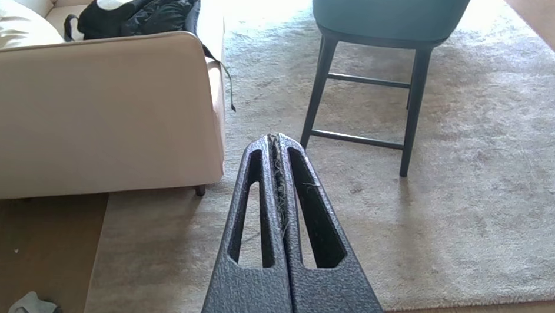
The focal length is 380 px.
From this vantage point, how far off is the spot at pixel x=489, y=229 (feet)? Use a full sentence.

The distance from the camera to the spot at pixel x=489, y=229 is 4.1 feet.

camera to the spot at pixel x=152, y=15 distance pls
Answer in feet. Use a full sentence.

The distance between the lens and the spot at pixel x=152, y=15 is 3.8 feet.

depth check: the spot at pixel x=123, y=228 vs the spot at pixel x=274, y=23, which is farther
Use a full sentence.

Given the spot at pixel x=123, y=228 and the spot at pixel x=274, y=23, the farther one from the lens is the spot at pixel x=274, y=23.

At what distance from the camera does the spot at pixel x=466, y=231 appear (feet)? Use a full sentence.

The camera sees the spot at pixel x=466, y=231 at a depth of 4.1 feet.

